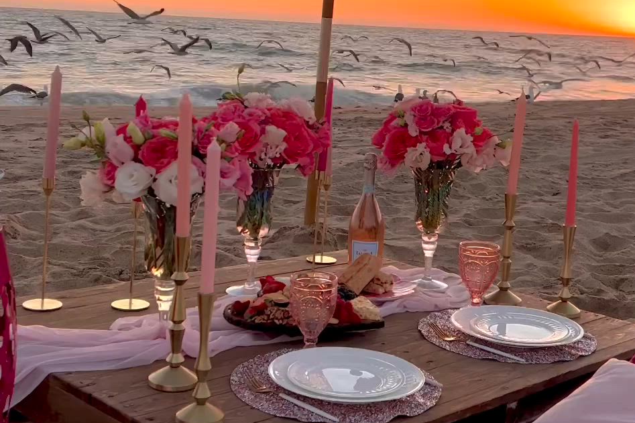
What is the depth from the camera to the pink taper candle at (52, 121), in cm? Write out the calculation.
Edge pixels: (57, 66), (48, 190)
Real span across the view ≈ 29.3 cm
Span in pixels = sqrt((57 - 48)^2 + (190 - 66)^2) = 124 px
Focal length ≈ 890 px
Distance = focal length * real span / span in pixels = 890 * 29.3 / 124 = 210.3 cm
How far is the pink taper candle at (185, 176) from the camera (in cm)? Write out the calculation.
Edge pixels: (186, 94), (182, 239)
Real span across the view ≈ 25.4 cm
Span in pixels = sqrt((186 - 182)^2 + (239 - 94)^2) = 145 px
Distance = focal length * real span / span in pixels = 890 * 25.4 / 145 = 155.9 cm
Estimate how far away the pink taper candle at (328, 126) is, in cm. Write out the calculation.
Edge pixels: (330, 78), (328, 177)
Real span across the view ≈ 28.4 cm
Span in pixels = sqrt((330 - 328)^2 + (177 - 78)^2) = 99 px
Distance = focal length * real span / span in pixels = 890 * 28.4 / 99 = 255.3 cm
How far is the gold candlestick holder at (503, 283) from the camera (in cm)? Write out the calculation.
Edge pixels: (505, 193), (504, 305)
Real span across the view ≈ 31.5 cm
Span in pixels = sqrt((505 - 504)^2 + (305 - 193)^2) = 112 px
Distance = focal length * real span / span in pixels = 890 * 31.5 / 112 = 250.3 cm
